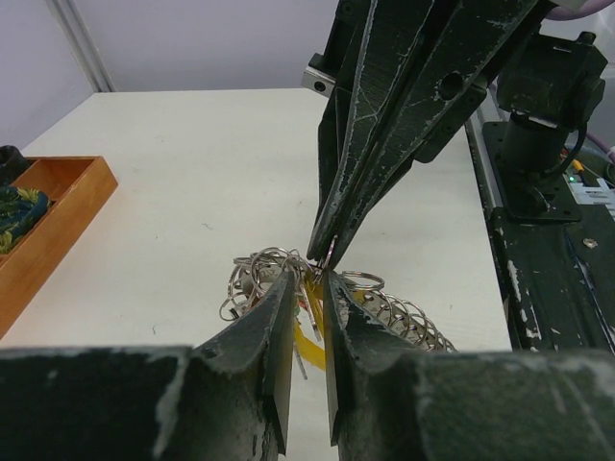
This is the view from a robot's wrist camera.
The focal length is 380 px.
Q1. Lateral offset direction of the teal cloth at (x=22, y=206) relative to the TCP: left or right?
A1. That's left.

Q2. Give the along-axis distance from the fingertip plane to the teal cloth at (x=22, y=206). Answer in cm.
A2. About 20.1 centimetres, forward only.

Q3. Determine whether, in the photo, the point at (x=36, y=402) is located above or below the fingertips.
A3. In the photo, the point at (x=36, y=402) is below the fingertips.

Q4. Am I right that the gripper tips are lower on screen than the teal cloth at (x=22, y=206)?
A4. Yes.

